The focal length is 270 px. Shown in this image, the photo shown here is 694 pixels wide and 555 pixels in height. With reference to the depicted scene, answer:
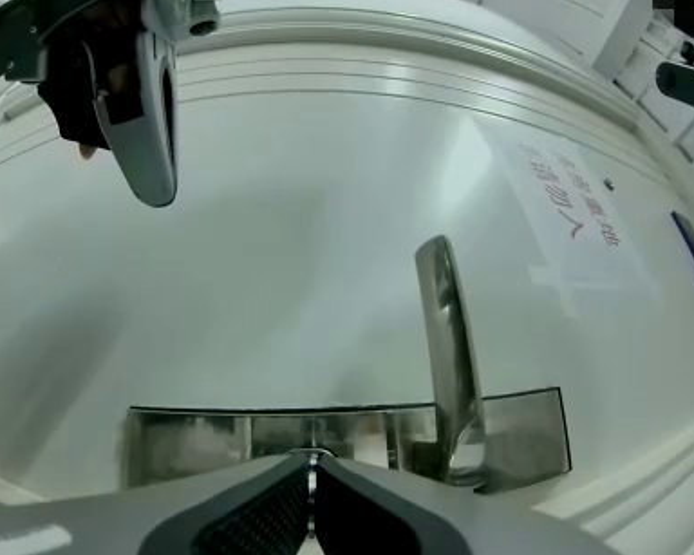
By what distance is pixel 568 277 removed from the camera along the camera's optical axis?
248 mm

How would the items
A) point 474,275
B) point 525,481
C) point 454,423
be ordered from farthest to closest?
1. point 474,275
2. point 525,481
3. point 454,423

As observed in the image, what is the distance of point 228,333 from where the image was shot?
0.595ft

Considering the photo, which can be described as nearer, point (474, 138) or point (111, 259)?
point (111, 259)

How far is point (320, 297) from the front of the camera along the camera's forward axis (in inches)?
8.03

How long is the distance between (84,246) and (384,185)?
31.0 centimetres

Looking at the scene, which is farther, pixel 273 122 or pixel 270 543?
pixel 273 122

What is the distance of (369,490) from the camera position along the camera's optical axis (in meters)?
0.062

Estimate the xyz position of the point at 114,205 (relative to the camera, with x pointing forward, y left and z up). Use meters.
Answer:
(0.234, 0.245, 0.086)

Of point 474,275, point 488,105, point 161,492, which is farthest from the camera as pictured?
point 488,105

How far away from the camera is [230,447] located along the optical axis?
139mm

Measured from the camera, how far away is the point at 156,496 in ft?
0.153

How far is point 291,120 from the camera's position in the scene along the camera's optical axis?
12.70 inches

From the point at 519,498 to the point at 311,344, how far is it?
18.8 cm

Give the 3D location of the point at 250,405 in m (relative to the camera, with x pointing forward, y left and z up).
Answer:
(0.158, 0.063, -0.083)

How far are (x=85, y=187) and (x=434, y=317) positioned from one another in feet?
1.312

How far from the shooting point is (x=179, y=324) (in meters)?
0.180

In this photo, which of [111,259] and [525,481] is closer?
[525,481]

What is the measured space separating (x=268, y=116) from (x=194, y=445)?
14.44 inches

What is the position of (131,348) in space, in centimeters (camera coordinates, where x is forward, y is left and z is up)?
(16.6, 16.4, -4.9)

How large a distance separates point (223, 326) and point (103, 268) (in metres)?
0.139

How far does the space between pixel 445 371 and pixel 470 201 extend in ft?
0.716

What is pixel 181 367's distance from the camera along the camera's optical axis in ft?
0.538
